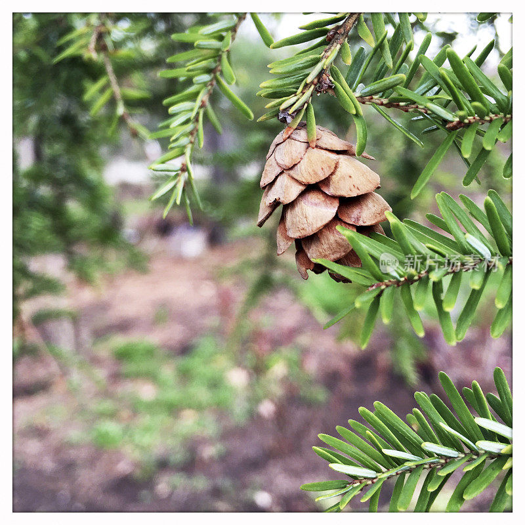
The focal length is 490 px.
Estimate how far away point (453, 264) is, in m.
0.06
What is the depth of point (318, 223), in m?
0.06
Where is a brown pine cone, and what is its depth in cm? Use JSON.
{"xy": [319, 198], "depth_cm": 6.4}
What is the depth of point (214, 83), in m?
0.07
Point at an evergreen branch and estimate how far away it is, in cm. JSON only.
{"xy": [424, 451], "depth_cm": 6.8}
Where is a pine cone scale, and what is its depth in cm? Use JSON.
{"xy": [309, 212], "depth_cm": 6.3}
